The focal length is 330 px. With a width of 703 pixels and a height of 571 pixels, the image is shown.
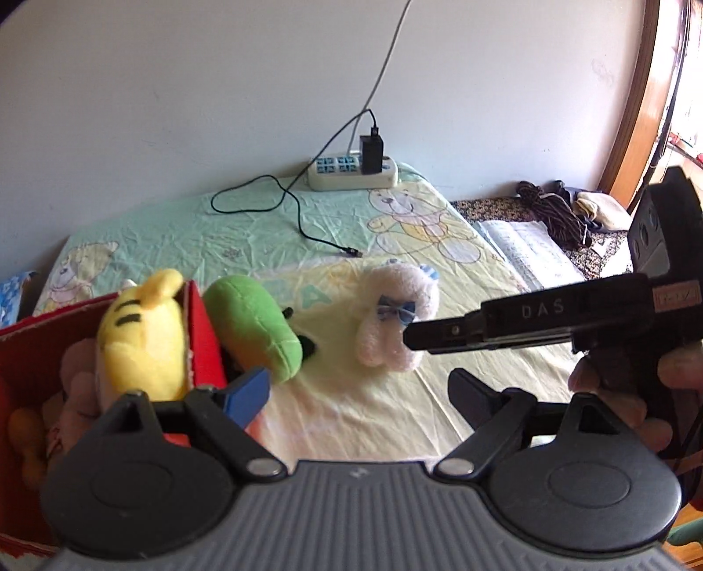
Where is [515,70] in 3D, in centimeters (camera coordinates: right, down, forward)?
(38.0, -55.2, 61.2)

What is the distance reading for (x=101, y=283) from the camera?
38.8cm

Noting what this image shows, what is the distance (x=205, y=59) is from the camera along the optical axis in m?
0.41

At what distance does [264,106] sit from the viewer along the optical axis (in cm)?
51.4

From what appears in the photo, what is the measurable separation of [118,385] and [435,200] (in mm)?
570

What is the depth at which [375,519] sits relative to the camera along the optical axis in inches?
1.79

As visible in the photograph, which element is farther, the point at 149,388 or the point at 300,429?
the point at 300,429

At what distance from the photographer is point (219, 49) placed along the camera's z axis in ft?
1.33

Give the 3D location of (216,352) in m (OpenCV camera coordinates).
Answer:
(-0.130, 0.053, 0.267)

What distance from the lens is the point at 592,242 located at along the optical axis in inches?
30.87

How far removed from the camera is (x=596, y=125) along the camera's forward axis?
814 mm

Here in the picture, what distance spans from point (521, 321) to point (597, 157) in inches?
48.82

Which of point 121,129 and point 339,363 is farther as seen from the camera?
point 121,129

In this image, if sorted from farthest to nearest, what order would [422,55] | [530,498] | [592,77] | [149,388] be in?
[592,77], [422,55], [149,388], [530,498]

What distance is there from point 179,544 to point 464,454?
0.06 metres

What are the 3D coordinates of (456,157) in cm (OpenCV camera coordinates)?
(23.7, -33.9, 75.3)

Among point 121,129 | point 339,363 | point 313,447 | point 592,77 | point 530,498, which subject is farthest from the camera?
point 592,77

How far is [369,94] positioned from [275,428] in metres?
0.60

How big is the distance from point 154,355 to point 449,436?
0.26m

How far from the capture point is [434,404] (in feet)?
1.00

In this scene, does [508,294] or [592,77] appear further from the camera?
[592,77]

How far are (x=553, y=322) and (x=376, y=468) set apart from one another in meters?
0.11

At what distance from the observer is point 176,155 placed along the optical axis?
50.6 cm
